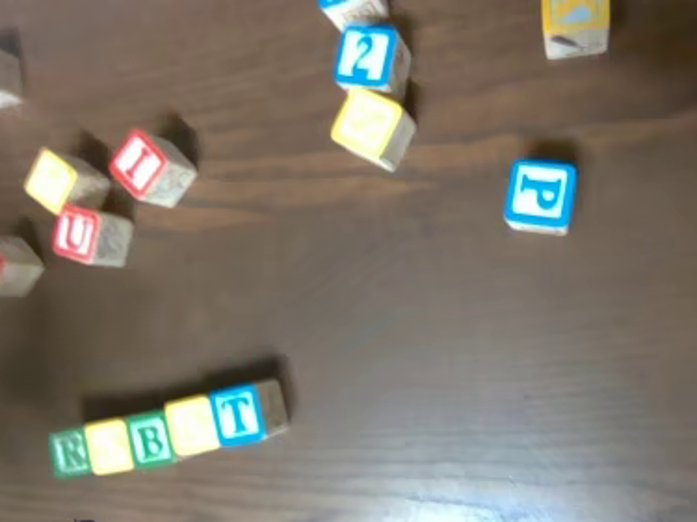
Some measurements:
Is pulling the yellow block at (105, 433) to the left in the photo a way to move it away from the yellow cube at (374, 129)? yes
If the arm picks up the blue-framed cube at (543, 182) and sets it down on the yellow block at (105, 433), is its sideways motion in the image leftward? yes
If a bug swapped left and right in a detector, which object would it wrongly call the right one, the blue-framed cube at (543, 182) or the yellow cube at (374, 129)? the yellow cube
